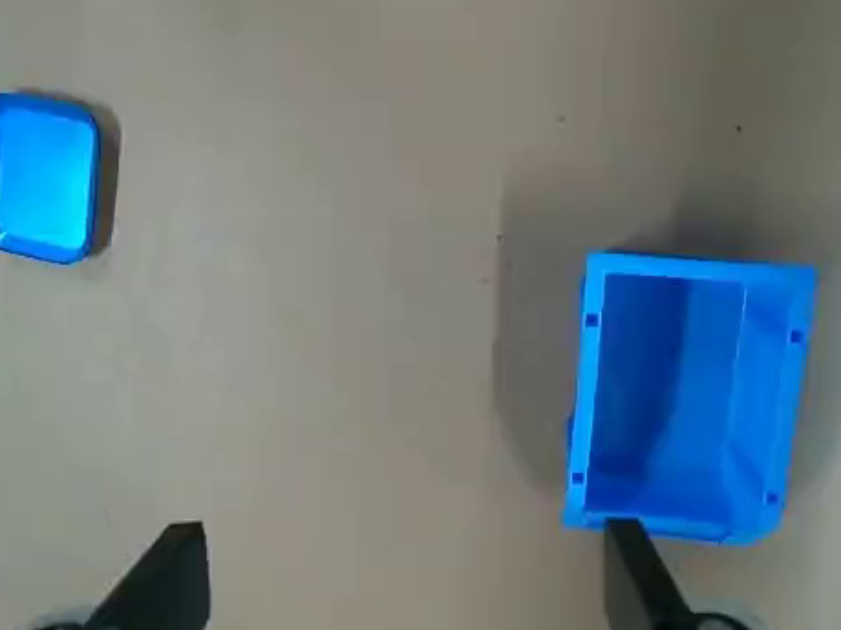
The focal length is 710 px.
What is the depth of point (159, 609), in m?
0.12
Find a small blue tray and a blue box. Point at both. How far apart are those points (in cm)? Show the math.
Small blue tray: at (39, 179), depth ≈ 48.1 cm
Blue box: at (686, 395), depth ≈ 44.3 cm
Difference in the image plane ≈ 45.2 cm
Depth difference = 48.1 - 44.3 = 3.8 cm
Total distance = √(difference in the image plane² + depth difference²) = √(45.2² + 3.8²) = 45.4 cm
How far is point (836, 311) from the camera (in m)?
0.42
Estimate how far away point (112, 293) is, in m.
0.50
